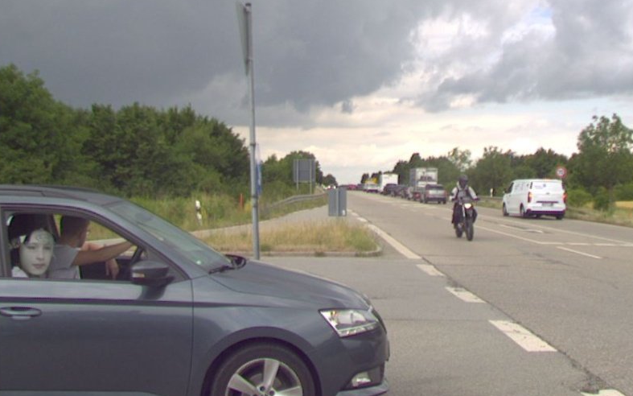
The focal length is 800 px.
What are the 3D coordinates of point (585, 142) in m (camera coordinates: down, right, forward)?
(-3.63, 18.07, 53.58)

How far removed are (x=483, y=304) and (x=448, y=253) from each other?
7.66m

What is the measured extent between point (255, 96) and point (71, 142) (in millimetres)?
33412

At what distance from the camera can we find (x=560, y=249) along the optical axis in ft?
63.2

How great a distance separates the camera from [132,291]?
5702 millimetres

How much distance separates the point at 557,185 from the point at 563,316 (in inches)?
1160

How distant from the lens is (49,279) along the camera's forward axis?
15.0 ft

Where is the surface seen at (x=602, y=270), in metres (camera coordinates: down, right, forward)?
(1.26, 5.12, 14.30)

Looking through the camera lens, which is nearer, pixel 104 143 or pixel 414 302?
pixel 414 302

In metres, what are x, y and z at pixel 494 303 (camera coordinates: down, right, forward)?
(1.27, 2.22, 10.02)

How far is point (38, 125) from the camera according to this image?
3751 centimetres

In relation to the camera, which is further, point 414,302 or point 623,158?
point 623,158

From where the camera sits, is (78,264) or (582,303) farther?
(582,303)

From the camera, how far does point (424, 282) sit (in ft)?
40.4

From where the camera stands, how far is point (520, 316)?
9.10 m

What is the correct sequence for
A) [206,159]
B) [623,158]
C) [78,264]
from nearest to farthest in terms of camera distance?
[78,264] < [206,159] < [623,158]

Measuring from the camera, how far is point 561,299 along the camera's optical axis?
10545 mm

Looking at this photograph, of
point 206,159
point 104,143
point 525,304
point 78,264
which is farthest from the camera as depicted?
point 206,159

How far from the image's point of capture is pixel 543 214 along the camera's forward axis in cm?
3742

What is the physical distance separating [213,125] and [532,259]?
44.4 metres

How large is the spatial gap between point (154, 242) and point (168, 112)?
187 ft

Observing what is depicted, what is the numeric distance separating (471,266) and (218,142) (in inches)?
1740

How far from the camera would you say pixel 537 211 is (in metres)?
37.1
